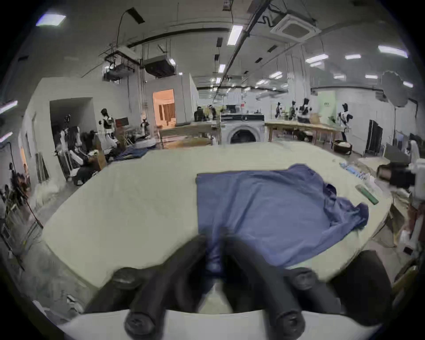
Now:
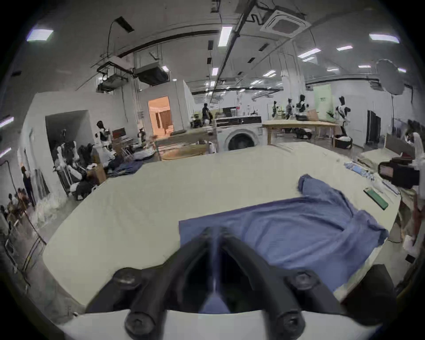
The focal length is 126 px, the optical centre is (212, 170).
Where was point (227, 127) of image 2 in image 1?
[231, 122]
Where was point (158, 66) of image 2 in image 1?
[165, 59]
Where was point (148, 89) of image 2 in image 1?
[154, 81]
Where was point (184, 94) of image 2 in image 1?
[190, 88]
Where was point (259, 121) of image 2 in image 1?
[262, 119]
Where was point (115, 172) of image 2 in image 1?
[120, 157]
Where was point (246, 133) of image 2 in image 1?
[249, 130]
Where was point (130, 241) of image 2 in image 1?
[138, 213]
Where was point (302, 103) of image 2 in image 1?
[305, 107]
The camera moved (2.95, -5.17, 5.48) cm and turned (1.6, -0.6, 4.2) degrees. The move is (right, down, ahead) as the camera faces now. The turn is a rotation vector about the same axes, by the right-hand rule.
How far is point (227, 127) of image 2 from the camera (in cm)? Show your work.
In image 1: (231, 122)
Lens distortion: small
Corrected for the turn = (231, 122) rotated by (-1.6, 0.6, -4.2) degrees = (229, 125)
Parallax in x = 229 − 227 = 2 px, too small to triangulate
Estimated depth ≈ 141.6 cm
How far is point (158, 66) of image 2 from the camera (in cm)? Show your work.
In image 1: (165, 59)
Lens distortion: too large to triangulate
Estimated depth ≈ 351.0 cm
